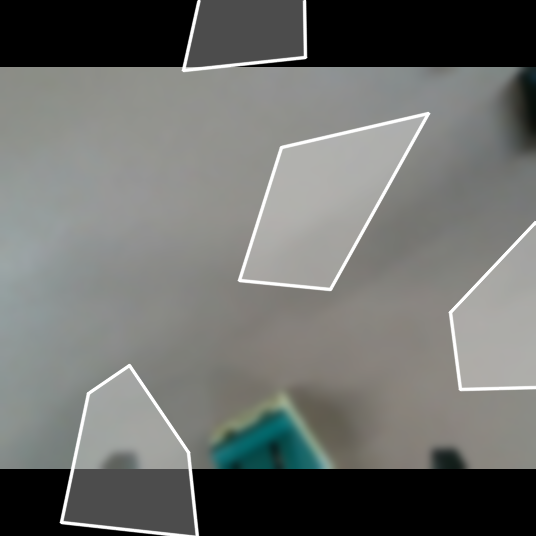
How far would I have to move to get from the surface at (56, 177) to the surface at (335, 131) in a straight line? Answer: 131mm
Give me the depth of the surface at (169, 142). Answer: 236mm
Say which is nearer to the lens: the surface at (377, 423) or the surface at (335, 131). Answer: the surface at (335, 131)
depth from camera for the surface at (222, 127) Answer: 234mm
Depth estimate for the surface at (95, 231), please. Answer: 248mm
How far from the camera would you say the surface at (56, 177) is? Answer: 242mm
